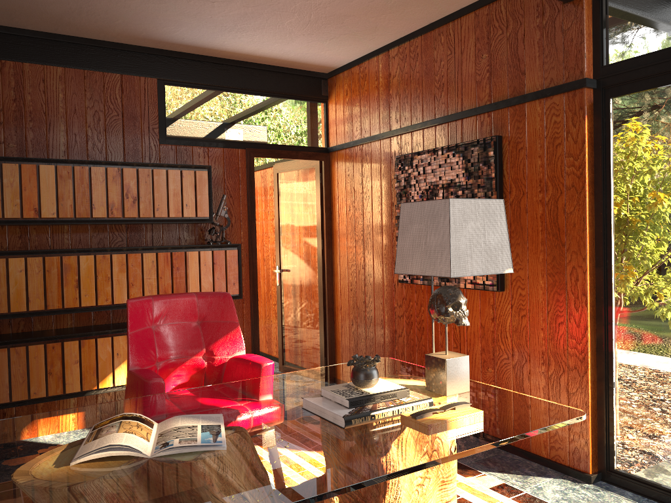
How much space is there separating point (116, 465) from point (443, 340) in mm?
2494

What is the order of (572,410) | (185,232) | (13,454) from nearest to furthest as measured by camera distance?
1. (13,454)
2. (572,410)
3. (185,232)

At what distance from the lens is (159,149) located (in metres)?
4.08

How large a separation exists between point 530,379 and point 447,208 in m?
1.56

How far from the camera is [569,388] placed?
2939 mm

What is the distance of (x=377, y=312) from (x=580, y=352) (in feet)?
5.57

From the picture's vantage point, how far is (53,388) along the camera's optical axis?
136 inches

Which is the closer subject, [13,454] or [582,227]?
[13,454]

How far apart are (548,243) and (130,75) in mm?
2924

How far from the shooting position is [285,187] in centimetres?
522

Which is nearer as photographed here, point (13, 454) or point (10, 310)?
point (13, 454)

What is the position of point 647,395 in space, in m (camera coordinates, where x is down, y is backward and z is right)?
(0.66, -2.68, 1.44)

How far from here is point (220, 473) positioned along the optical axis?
151 centimetres

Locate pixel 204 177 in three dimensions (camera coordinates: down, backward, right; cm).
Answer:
(-50, -393, -88)

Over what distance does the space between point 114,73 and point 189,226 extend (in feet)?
3.74

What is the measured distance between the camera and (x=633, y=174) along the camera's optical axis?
2702 mm

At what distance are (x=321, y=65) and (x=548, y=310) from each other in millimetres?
2623

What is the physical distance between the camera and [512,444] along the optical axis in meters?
3.27

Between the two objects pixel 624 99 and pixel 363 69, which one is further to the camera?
pixel 363 69

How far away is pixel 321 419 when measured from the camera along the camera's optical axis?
6.36 ft

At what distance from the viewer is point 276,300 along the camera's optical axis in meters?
5.77

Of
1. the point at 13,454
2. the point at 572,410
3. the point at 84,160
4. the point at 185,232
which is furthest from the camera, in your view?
the point at 185,232

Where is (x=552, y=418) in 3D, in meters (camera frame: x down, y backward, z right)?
(0.54, -1.88, 0.70)
